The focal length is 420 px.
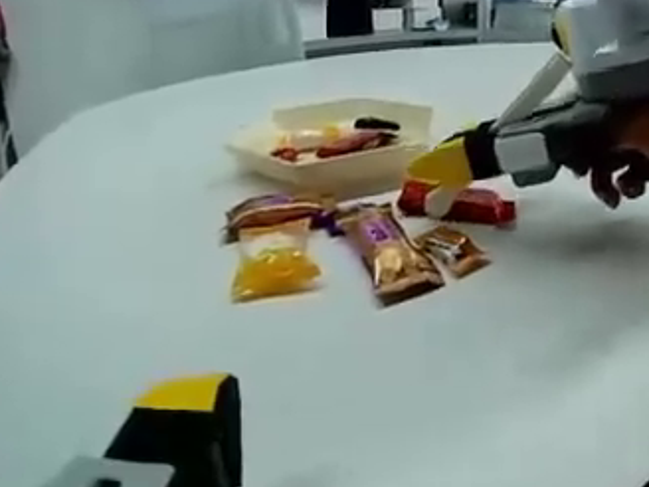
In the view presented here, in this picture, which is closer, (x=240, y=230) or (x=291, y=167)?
(x=240, y=230)

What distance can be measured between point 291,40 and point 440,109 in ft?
2.556

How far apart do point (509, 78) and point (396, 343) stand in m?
0.725

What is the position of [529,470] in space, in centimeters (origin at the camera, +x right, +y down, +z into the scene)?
(7.1, 9.0, 13.0)

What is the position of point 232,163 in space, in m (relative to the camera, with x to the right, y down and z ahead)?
(-0.104, -0.084, 0.450)

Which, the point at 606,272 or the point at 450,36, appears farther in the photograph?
the point at 450,36

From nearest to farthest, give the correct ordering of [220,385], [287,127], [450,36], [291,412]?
[220,385], [291,412], [287,127], [450,36]

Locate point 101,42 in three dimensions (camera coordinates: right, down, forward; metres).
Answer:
(-1.462, -1.118, 2.097)

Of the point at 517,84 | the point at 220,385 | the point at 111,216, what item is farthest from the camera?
the point at 517,84

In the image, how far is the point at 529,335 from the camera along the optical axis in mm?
188

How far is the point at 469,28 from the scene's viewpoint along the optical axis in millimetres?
2354

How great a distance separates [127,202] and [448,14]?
2.890 meters

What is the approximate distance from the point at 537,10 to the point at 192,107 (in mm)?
2377

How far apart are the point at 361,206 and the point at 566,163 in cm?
14.7

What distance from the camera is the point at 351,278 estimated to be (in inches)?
9.97

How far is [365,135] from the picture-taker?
1.352 feet

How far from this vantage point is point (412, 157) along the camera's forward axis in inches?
13.60

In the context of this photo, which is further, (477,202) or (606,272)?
(477,202)

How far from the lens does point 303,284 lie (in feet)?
0.819

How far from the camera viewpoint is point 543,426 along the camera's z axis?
144 mm

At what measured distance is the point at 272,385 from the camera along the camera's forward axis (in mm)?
191

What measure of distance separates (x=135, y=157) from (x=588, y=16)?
53.7 centimetres

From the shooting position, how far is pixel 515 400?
6.26 inches
